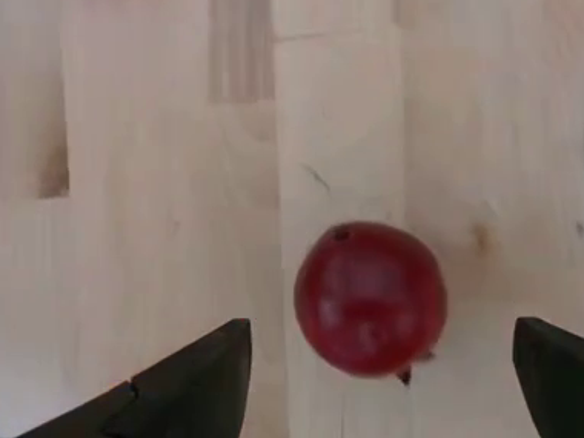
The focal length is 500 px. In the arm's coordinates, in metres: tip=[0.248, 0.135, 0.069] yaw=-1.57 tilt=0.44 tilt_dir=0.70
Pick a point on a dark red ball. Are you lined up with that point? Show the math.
Dark red ball: at (371, 300)
Where the gripper would land: (405, 318)
Error right in the image ≈ -0.009 m
Error up in the image ≈ 0.005 m
Image right, in the arm's axes = (cos(yaw), sin(yaw)) = (cos(-1.57), sin(-1.57)) = (0.001, -1.000)
Image up, in the arm's axes = (-sin(yaw), cos(yaw)) = (1.000, 0.001)
Move = error right × image right + error up × image up = -0.009 × (0.001, -1.000) + 0.005 × (1.000, 0.001) = (0.005, 0.009) m
Target = tip + move = (0.248, 0.135) + (0.005, 0.009) = (0.253, 0.144) m
Length of the move = √(0.005² + 0.009²) = 0.010 m
Lined up (within 0.02 m)? 0.010 < 0.02, so yes
